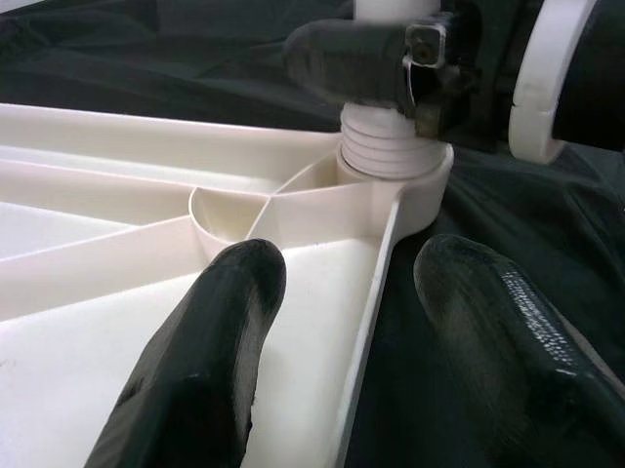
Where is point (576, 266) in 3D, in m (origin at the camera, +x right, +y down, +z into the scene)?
(0.134, 0.016, 0.201)

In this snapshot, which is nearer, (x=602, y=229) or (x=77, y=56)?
(x=602, y=229)

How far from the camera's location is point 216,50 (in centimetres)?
38.6

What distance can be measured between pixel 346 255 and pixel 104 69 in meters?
0.319

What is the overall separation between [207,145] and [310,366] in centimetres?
14.2

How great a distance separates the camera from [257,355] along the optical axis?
3.03 inches

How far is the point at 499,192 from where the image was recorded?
9.25 inches

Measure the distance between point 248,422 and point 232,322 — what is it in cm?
2.1

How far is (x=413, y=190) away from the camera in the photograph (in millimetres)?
181

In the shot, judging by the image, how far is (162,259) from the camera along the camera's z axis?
175mm

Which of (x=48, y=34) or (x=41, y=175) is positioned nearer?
(x=41, y=175)

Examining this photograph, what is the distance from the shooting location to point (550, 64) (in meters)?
0.109

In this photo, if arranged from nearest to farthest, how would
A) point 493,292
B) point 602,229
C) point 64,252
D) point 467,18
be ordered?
point 493,292, point 467,18, point 64,252, point 602,229

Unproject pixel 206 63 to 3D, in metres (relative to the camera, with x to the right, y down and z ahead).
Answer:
(-0.100, -0.159, 0.367)

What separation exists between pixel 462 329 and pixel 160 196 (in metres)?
0.161

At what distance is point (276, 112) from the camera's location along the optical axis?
11.90 inches

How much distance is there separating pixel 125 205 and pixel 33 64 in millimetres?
287

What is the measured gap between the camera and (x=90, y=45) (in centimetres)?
40.8

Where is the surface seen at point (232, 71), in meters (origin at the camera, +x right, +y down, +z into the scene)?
(-0.072, -0.145, 0.350)

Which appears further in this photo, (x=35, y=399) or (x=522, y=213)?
(x=522, y=213)

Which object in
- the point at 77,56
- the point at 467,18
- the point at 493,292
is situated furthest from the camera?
the point at 77,56

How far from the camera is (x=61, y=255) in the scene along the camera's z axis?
166mm

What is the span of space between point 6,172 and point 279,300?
0.203 m
